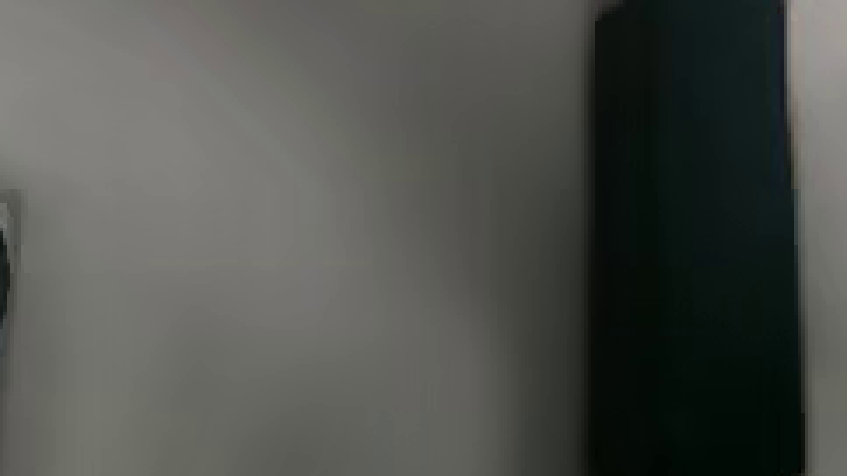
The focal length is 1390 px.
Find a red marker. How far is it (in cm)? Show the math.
Position in the image: (694, 211)
Endpoints: (589, 341), (799, 341)
Apparent span = 799 - 589 = 210 px
Real span ≈ 1.7 cm
Distance from the camera = focal length · real span / apparent span = 1390 · 1.7 / 210 = 11.3 cm
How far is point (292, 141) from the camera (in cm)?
11.6
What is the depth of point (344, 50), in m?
0.120
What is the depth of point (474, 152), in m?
0.118
